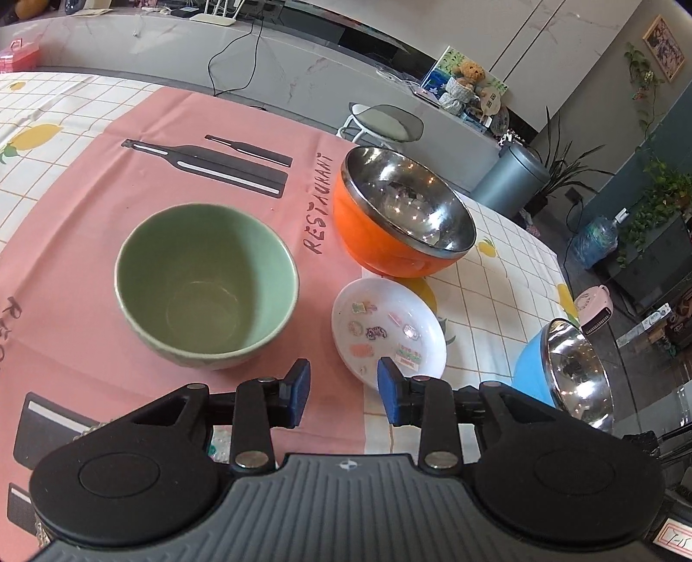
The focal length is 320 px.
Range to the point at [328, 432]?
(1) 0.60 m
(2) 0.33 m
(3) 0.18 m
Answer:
(3)
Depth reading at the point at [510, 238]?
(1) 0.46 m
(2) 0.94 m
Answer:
(1)
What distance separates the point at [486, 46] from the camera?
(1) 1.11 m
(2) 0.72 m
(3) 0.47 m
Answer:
(1)
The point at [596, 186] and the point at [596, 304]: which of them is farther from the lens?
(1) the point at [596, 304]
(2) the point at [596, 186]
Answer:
(2)
